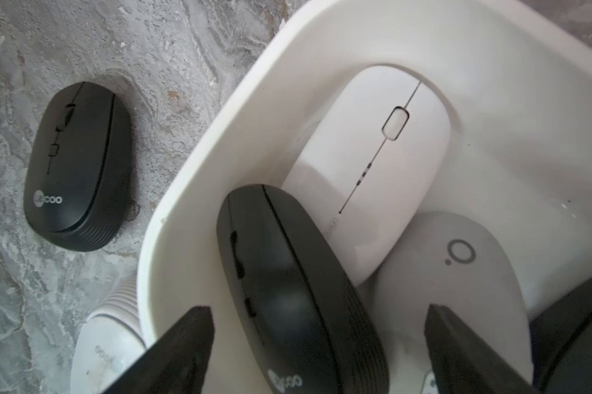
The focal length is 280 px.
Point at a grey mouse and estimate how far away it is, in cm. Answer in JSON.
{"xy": [455, 262], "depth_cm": 11.4}
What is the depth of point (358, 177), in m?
0.121
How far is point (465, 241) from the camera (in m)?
0.122
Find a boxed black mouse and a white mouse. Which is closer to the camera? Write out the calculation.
Boxed black mouse: pixel (297, 296), depth ≈ 9.2 cm
White mouse: pixel (378, 159), depth ≈ 12.1 cm
Compare the depths: 9.2 < 12.1
Closer: boxed black mouse
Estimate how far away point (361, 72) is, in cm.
12.3
